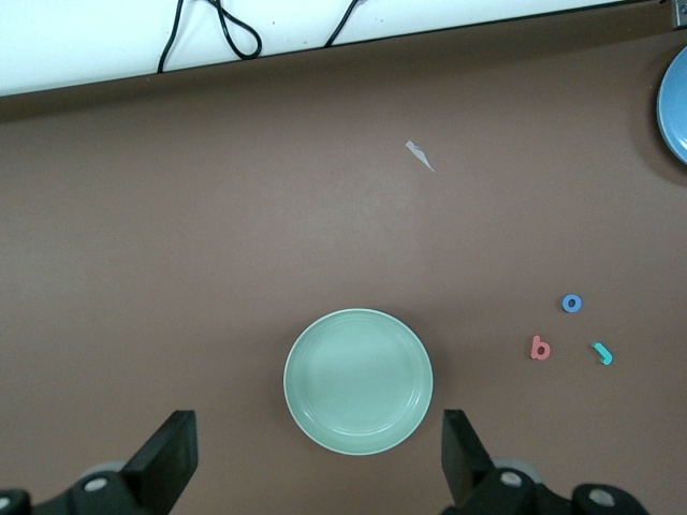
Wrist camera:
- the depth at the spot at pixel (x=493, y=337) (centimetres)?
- Approximately 57.1 cm.
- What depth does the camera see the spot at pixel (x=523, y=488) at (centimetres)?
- 10.0 cm.
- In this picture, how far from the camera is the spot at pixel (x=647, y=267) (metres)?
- It's roughly 0.564 m from the lens.
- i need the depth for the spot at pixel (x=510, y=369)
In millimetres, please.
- Close to 571 mm.
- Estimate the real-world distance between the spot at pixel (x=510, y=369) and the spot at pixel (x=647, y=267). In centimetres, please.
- It comes to 23.3 cm.
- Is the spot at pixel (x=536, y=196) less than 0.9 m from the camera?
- Yes.
